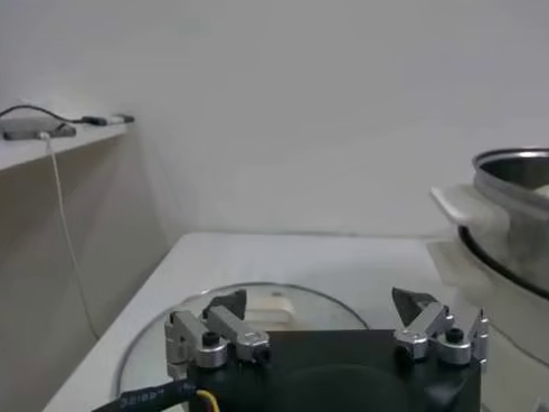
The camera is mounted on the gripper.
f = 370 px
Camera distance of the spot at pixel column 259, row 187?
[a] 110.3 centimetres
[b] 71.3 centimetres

b

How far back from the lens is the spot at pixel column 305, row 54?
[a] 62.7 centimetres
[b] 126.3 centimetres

a

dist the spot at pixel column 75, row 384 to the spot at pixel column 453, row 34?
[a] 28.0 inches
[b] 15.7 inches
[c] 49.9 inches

a

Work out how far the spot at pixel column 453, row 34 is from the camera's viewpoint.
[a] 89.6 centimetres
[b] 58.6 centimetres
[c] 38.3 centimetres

b

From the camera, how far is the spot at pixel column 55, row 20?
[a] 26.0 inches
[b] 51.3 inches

a

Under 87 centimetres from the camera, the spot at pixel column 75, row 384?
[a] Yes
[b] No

a

